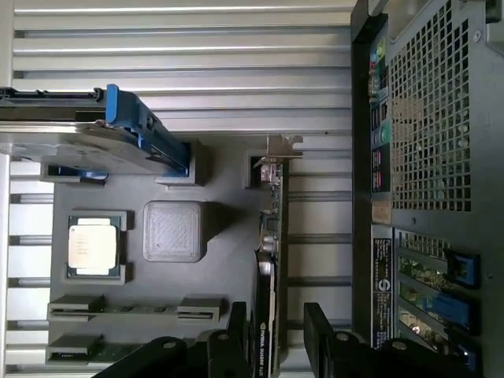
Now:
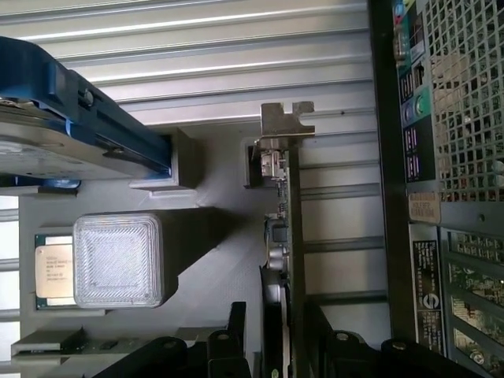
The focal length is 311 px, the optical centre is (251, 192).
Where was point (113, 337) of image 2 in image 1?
[129, 304]
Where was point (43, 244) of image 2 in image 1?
[76, 224]
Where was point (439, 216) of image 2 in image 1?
[390, 219]
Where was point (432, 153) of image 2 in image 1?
[389, 171]
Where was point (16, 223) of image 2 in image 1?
[50, 205]
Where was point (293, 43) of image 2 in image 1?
[290, 73]
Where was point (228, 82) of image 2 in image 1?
[236, 101]
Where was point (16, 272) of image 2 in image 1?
[48, 247]
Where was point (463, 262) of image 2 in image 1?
[409, 256]
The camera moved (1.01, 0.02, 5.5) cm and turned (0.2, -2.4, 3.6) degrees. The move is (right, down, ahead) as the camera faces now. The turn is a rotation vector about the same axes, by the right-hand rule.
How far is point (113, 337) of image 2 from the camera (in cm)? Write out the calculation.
Match in image 1: (129, 304)
Lens distortion: small
Corrected for the turn = (129, 304) rotated by (-0.2, 2.4, -3.6) degrees = (151, 310)
Parallax in x = 151 - 113 = 38 px
Pixels from centre = 151 - 251 = -100 px
Depth = (focal length * move right - pixels from centre * move ahead) / parallax = (311 * 1.01 - (-100) * 5.5) / 38 = (314.11 - (-550)) / 38 = 864.11 / 38 = 22.7 cm
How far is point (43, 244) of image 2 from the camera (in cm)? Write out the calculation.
Match in image 1: (76, 224)
Lens distortion: small
Corrected for the turn = (76, 224) rotated by (-0.2, 2.4, -3.6) degrees = (95, 235)
Parallax in x = 95 - 43 = 52 px
Pixels from centre = 95 - 251 = -156 px
Depth = (focal length * move right - pixels from centre * move ahead) / parallax = (311 * 1.01 - (-156) * 5.5) / 52 = (314.11 - (-858)) / 52 = 1172.11 / 52 = 22.5 cm
